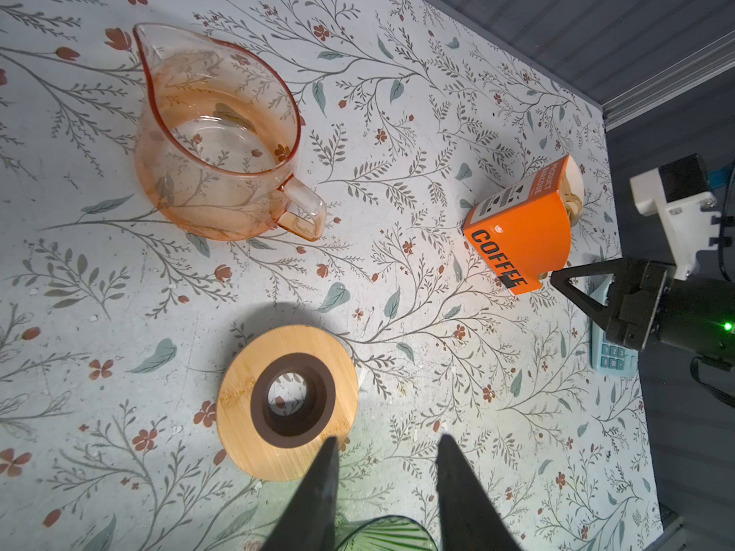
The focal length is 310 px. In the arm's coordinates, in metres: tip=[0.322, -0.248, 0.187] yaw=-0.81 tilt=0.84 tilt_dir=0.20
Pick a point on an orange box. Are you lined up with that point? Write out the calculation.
Orange box: at (517, 225)
Going straight down, the gripper lands at: (269, 392)
Gap right in the picture ≈ 0.216 m
Gap up in the picture ≈ 0.145 m
Picture right, in the arm's axes = (cos(yaw), sin(yaw)) = (cos(-0.81), sin(-0.81)) = (0.689, -0.724)
Picture up, in the arm's axes = (-sin(yaw), cos(yaw)) = (0.724, 0.689)
Move = gap right × picture right + gap up × picture up = 0.216 × (0.689, -0.724) + 0.145 × (0.724, 0.689) = (0.254, -0.056) m
New position = tip + move = (0.322, -0.248) + (0.254, -0.056) = (0.576, -0.304) m
Length of the move = √(0.254² + (-0.056)²) = 0.260 m
Lined up (within 0.02 m)? 0.260 ≥ 0.02, so no
